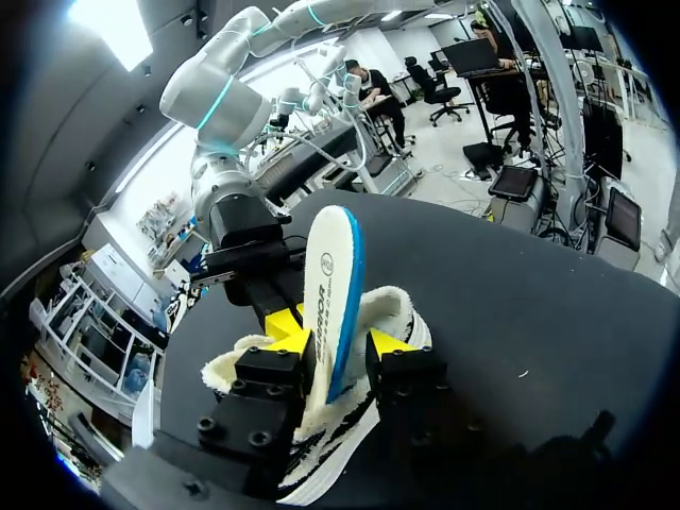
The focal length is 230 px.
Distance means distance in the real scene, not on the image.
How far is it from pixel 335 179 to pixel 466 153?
4.162 feet

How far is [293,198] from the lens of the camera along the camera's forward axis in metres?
1.36

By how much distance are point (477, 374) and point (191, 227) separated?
4637 mm

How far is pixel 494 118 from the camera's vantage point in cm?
184.0

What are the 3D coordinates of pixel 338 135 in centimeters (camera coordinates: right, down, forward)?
(-2.3, -69.2, 123.6)

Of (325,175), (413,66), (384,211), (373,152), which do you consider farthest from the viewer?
(413,66)

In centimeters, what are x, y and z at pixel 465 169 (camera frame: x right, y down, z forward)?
(108.9, -70.8, 167.4)

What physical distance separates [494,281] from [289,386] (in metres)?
0.19

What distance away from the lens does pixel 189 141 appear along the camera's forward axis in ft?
10.81

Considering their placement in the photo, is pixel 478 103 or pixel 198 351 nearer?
pixel 198 351

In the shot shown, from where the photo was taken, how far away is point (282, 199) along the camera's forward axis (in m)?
1.22

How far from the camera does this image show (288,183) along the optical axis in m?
1.18

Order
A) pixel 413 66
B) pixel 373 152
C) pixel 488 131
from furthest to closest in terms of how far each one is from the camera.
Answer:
pixel 413 66 → pixel 373 152 → pixel 488 131

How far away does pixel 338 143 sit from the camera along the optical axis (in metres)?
1.24

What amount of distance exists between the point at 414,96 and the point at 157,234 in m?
6.46

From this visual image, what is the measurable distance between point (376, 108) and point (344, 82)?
76.1 centimetres

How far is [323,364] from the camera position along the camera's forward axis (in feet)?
0.31

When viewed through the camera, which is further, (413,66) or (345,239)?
(413,66)

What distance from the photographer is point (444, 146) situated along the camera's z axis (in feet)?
7.16

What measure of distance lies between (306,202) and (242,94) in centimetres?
37.0

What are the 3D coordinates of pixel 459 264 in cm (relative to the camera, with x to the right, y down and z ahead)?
(12.0, 1.5, 20.8)

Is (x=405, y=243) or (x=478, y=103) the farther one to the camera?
(x=478, y=103)

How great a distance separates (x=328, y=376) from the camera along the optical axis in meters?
0.09
